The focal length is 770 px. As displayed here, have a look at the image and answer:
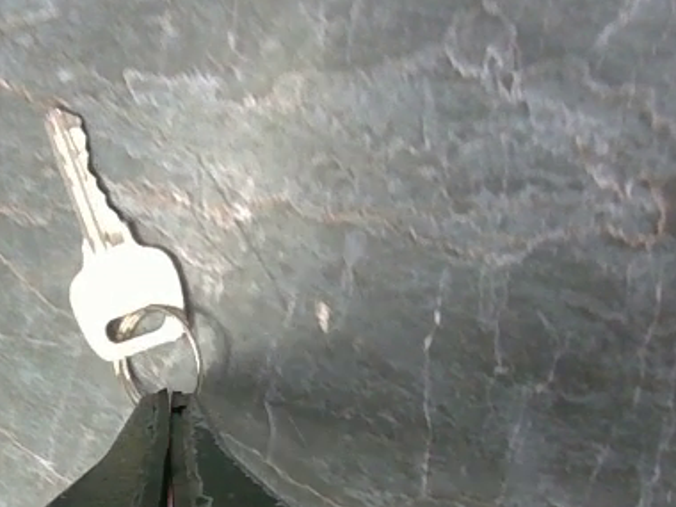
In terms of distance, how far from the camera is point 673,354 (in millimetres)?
132

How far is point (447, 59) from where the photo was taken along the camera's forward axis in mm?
135

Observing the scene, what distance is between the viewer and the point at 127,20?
148 mm

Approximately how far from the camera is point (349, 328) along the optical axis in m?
0.144

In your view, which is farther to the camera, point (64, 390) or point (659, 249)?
point (64, 390)

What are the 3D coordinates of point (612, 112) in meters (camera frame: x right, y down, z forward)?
(0.040, -0.021, 0.130)

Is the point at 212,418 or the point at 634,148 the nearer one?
the point at 634,148

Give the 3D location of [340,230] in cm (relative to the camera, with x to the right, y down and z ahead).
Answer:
(0.0, -0.4, 14.3)

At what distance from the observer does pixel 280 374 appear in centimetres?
14.9

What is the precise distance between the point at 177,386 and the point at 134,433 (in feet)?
0.137

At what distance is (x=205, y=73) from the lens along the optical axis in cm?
14.5

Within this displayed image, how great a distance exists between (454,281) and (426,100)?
0.101 ft

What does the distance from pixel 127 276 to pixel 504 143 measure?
0.247 feet

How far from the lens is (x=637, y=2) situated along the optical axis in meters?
0.127

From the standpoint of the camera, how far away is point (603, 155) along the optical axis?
0.131 meters

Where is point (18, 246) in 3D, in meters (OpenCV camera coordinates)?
(-0.070, -0.002, 0.161)

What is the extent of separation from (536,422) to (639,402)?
0.016m

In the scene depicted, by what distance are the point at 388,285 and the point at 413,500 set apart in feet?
0.134

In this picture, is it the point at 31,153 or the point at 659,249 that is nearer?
the point at 659,249

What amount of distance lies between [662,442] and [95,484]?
0.301 feet

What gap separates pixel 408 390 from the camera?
143 millimetres
